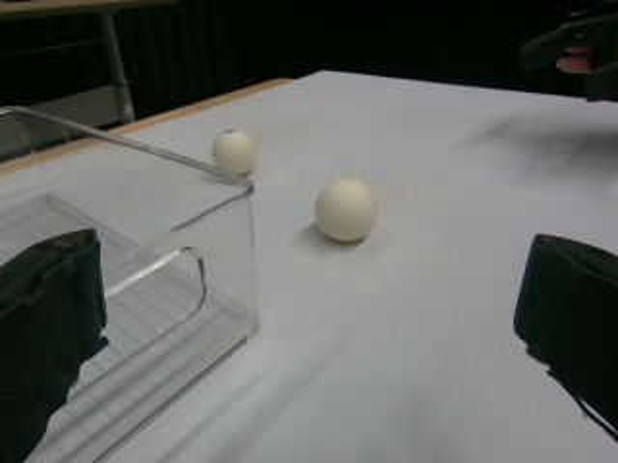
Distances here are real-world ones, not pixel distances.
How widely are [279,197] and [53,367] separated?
274 mm

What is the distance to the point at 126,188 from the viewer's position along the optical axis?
0.249m

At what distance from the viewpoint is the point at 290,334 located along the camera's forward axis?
210 mm

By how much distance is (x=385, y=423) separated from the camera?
17.0 centimetres

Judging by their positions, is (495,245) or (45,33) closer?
(495,245)

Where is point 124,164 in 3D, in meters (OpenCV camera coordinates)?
(-0.109, -0.039, 0.238)

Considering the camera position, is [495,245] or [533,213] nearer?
[495,245]

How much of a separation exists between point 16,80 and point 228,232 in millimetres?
1802

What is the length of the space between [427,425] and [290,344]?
0.227 ft

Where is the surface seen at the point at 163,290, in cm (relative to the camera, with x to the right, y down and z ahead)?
(-8.3, 3.4, 23.2)

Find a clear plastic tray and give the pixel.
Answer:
[14,236]

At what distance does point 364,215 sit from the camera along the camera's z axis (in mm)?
265

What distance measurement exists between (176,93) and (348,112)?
5.693 ft

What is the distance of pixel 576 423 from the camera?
17.3 cm

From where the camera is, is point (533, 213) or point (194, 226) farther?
point (533, 213)

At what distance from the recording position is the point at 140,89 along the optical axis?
6.193 ft

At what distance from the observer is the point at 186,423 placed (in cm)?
16.7

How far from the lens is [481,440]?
0.542 ft
